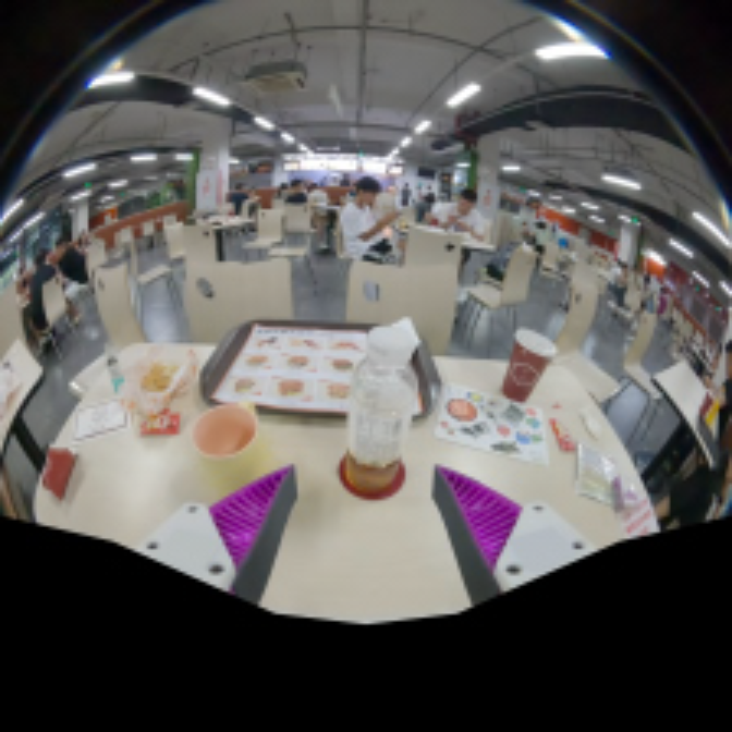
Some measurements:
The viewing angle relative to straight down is 54°.
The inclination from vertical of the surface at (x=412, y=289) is 15°.
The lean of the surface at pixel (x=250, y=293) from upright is 15°.
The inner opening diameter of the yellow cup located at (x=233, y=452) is 3 inches.
